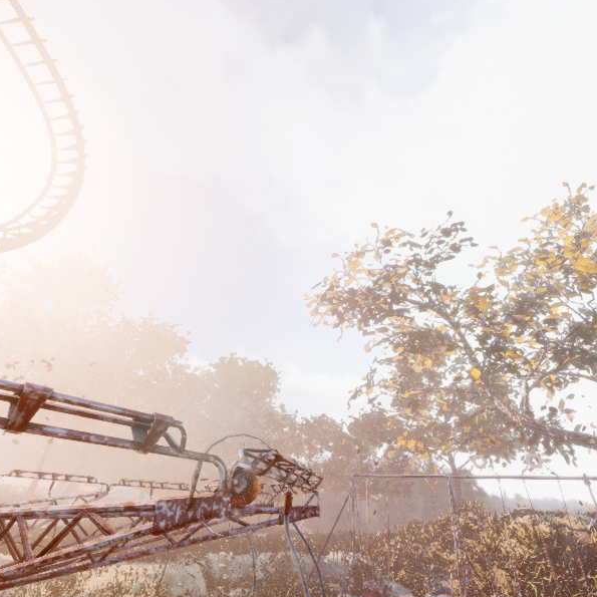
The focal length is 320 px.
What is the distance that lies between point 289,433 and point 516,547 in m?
48.7

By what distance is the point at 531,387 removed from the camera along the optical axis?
1111 inches

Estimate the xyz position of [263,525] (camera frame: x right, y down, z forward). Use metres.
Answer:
(-0.37, 2.38, 3.34)

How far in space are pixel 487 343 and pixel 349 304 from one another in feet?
38.3

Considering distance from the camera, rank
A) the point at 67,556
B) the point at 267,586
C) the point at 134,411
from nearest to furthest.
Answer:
the point at 134,411
the point at 67,556
the point at 267,586

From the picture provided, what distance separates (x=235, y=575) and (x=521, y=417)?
2410cm

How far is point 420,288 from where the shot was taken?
27.4 meters

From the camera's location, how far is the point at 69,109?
18605mm

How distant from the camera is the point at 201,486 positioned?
59.2 metres

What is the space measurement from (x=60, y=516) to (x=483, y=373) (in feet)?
109

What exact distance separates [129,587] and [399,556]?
22108 mm

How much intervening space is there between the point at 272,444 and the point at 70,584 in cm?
4853

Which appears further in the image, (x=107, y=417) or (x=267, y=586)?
(x=267, y=586)

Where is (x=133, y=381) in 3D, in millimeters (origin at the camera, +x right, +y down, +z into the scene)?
(-30027, 15285, 57950)

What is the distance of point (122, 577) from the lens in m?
14.2

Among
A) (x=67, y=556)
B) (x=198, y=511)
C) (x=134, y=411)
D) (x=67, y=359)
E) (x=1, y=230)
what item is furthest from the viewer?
(x=67, y=359)

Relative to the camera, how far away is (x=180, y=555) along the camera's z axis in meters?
18.2

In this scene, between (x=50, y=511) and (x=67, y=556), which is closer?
(x=67, y=556)

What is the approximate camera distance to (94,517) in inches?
79.2

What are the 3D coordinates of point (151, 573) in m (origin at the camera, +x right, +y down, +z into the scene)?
(-6.98, 13.04, 14.99)

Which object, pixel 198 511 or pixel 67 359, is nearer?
pixel 198 511

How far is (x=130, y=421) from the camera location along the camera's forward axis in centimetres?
157

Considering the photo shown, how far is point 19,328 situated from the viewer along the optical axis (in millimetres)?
50663
